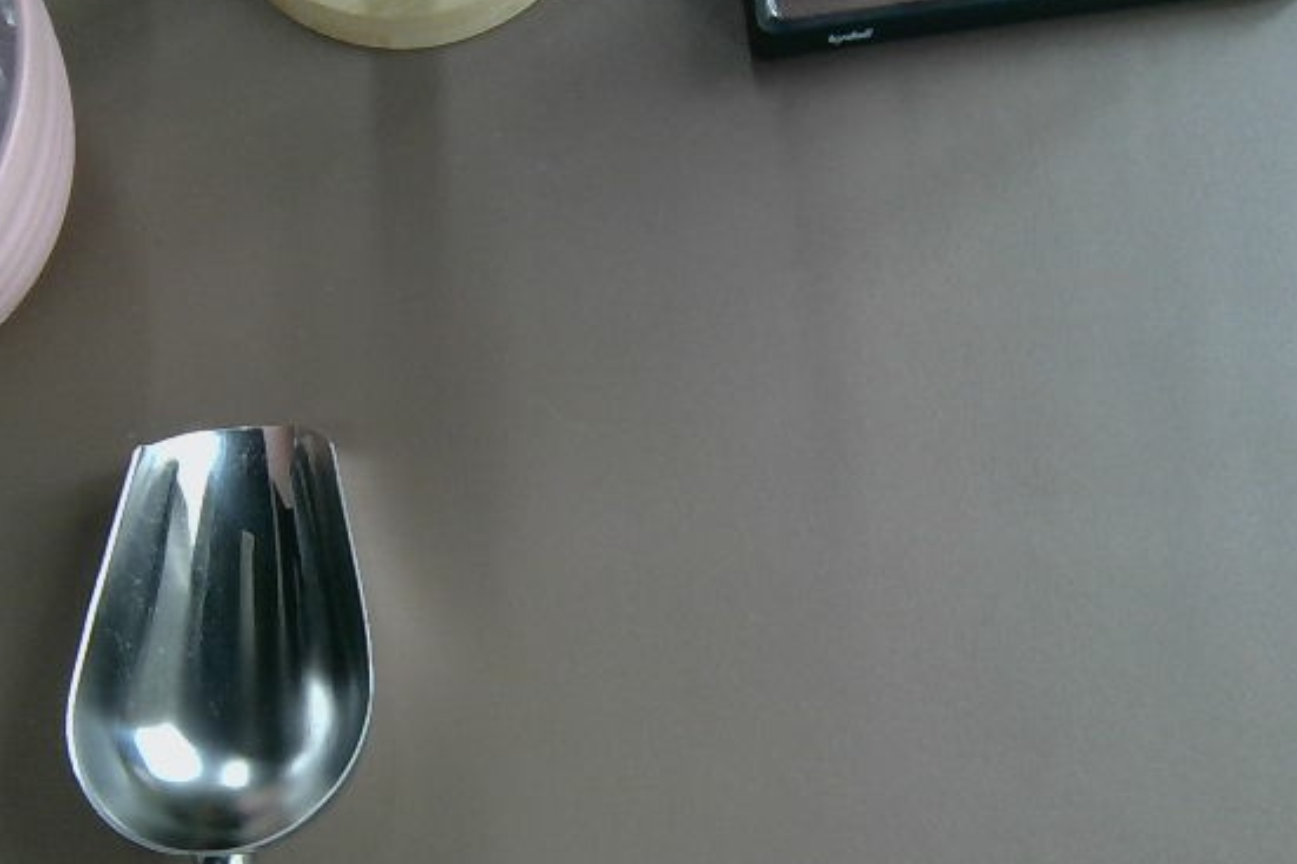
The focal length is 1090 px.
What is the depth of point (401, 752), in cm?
38.1
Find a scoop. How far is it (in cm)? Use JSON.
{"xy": [222, 674], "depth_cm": 36.9}
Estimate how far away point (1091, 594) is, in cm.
37.8
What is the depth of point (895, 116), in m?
0.399
